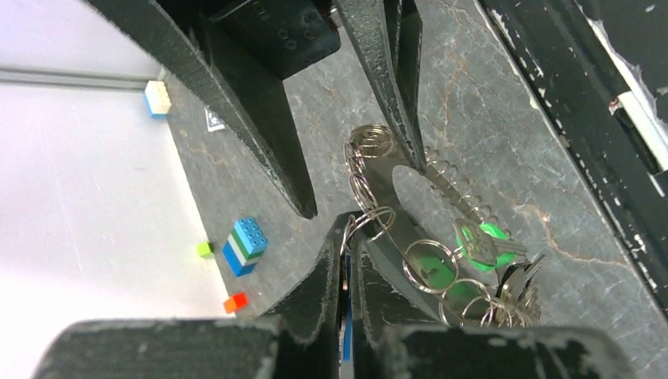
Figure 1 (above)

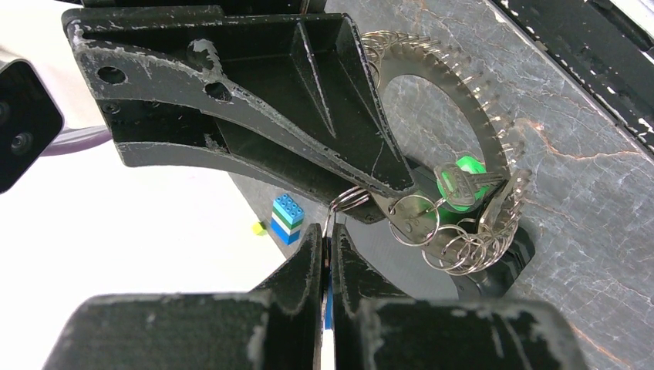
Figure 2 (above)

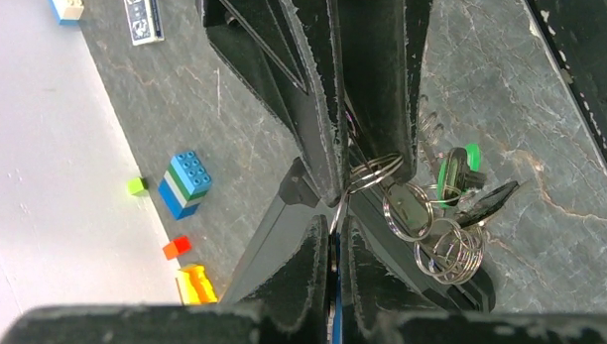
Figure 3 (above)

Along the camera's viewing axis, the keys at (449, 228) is 15 cm out.
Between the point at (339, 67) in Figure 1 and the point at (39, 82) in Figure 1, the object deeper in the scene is the point at (39, 82) in Figure 1.
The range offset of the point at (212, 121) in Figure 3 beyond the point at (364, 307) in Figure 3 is 56 cm.
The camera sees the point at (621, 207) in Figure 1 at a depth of 31 cm.
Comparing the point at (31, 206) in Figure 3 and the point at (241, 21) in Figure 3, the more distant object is the point at (31, 206) in Figure 3.
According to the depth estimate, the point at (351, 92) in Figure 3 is 15 cm from the camera.
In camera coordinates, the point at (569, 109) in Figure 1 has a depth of 33 cm.
